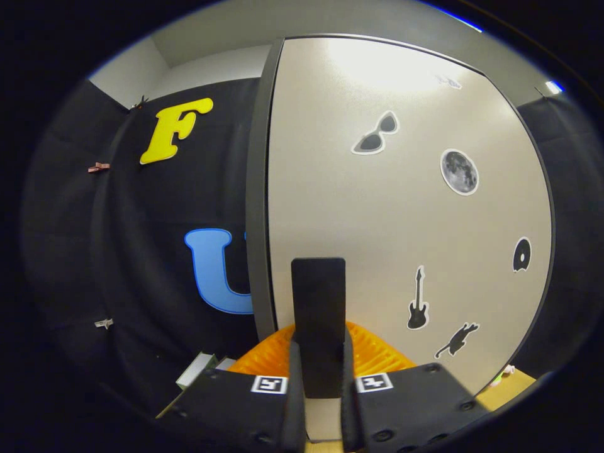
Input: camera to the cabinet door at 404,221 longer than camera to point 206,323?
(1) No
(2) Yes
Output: 1
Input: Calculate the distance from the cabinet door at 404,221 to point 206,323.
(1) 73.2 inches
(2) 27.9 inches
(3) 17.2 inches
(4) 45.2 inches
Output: 2
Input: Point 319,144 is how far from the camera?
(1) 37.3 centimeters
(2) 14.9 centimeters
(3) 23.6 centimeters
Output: 2
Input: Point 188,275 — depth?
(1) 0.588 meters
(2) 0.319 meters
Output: 1
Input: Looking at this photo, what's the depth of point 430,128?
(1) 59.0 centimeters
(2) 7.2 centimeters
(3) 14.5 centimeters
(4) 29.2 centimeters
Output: 3
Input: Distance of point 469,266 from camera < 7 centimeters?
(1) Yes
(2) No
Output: 2
